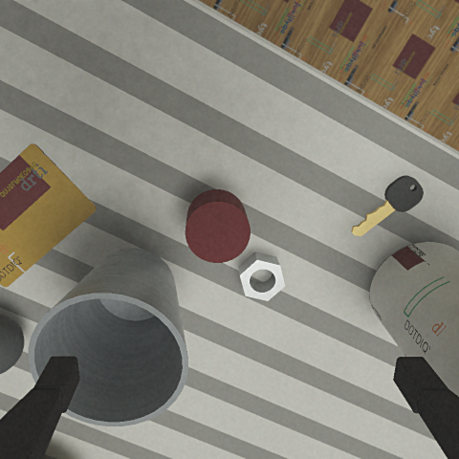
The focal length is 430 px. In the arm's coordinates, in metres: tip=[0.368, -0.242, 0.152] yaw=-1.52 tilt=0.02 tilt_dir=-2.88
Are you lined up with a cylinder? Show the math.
Cylinder: pixel (217, 227)
Where the gripper would land: (221, 238)
Gap right in the picture ≈ -0.003 m
Gap up in the picture ≈ 0.007 m
Picture right, in the arm's axes = (cos(yaw), sin(yaw)) = (cos(-1.52), sin(-1.52)) = (0.051, -0.999)
Picture up, in the arm's axes = (-sin(yaw), cos(yaw)) = (0.999, 0.051)
Move = gap right × picture right + gap up × picture up = -0.003 × (0.051, -0.999) + 0.007 × (0.999, 0.051) = (0.007, 0.003) m
New position = tip + move = (0.368, -0.242) + (0.007, 0.003) = (0.375, -0.239) m
Length of the move = √(0.007² + 0.003²) = 0.008 m
Lined up (within 0.02 m)? 0.008 < 0.02, so yes
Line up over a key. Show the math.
Key: pixel (394, 201)
Where the gripper would land: (221, 238)
Gap right in the picture ≈ 0.106 m
Gap up in the picture ≈ 0.015 m
Picture right, in the arm's axes = (cos(yaw), sin(yaw)) = (cos(-1.52), sin(-1.52)) = (0.051, -0.999)
Picture up, in the arm's axes = (-sin(yaw), cos(yaw)) = (0.999, 0.051)
Move = gap right × picture right + gap up × picture up = 0.106 × (0.051, -0.999) + 0.015 × (0.999, 0.051) = (0.020, -0.105) m
New position = tip + move = (0.368, -0.242) + (0.020, -0.105) = (0.388, -0.347) m
Length of the move = √(0.020² + (-0.105)²) = 0.107 m
Lined up before moving (within 0.02 m)? 0.107 ≥ 0.02, so no
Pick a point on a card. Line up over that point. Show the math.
Card: pixel (19, 216)
Where the gripper would land: (221, 238)
Gap right in the picture ≈ -0.125 m
Gap up in the picture ≈ 0.005 m
Picture right, in the arm's axes = (cos(yaw), sin(yaw)) = (cos(-1.52), sin(-1.52)) = (0.051, -0.999)
Picture up, in the arm's axes = (-sin(yaw), cos(yaw)) = (0.999, 0.051)
Move = gap right × picture right + gap up × picture up = -0.125 × (0.051, -0.999) + 0.005 × (0.999, 0.051) = (-0.001, 0.125) m
New position = tip + move = (0.368, -0.242) + (-0.001, 0.125) = (0.367, -0.117) m
Length of the move = √((-0.001)² + 0.125²) = 0.125 m
Lined up before moving (within 0.02 m)? 0.125 ≥ 0.02, so no
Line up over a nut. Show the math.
Nut: pixel (266, 286)
Where the gripper would land: (221, 238)
Gap right in the picture ≈ 0.030 m
Gap up in the picture ≈ -0.041 m
Picture right, in the arm's axes = (cos(yaw), sin(yaw)) = (cos(-1.52), sin(-1.52)) = (0.051, -0.999)
Picture up, in the arm's axes = (-sin(yaw), cos(yaw)) = (0.999, 0.051)
Move = gap right × picture right + gap up × picture up = 0.030 × (0.051, -0.999) + (-0.041) × (0.999, 0.051) = (-0.039, -0.032) m
New position = tip + move = (0.368, -0.242) + (-0.039, -0.032) = (0.329, -0.274) m
Length of the move = √((-0.039)² + (-0.032)²) = 0.050 m
Lined up before moving (within 0.02 m)? 0.050 ≥ 0.02, so no
